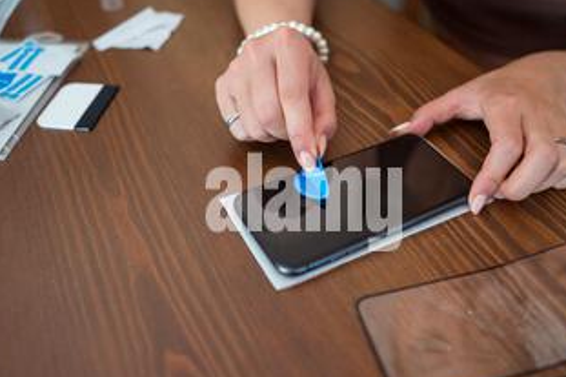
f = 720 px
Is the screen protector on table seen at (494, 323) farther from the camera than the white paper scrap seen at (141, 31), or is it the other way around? white paper scrap
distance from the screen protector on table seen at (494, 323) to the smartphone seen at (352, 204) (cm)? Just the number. 11
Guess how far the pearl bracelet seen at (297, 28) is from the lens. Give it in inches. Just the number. 21
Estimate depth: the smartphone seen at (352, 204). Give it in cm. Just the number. 42
